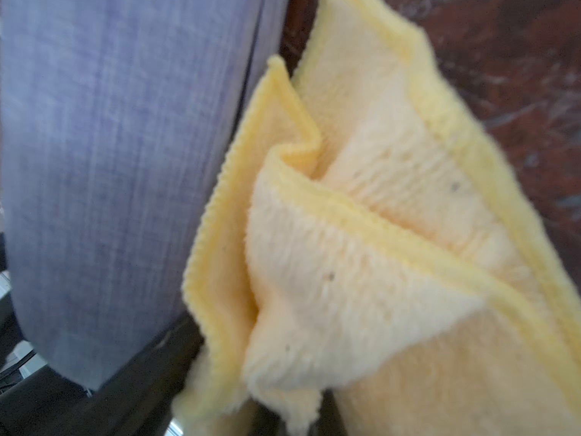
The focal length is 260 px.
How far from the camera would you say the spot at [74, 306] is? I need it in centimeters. Approximately 7.5cm
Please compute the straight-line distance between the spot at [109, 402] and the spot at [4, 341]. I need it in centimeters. Approximately 7.3cm
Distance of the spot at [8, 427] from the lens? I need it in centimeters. Approximately 22.3cm
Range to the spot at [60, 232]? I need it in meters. Approximately 0.068m
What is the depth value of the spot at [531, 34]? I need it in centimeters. Approximately 5.0cm
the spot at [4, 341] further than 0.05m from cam Yes
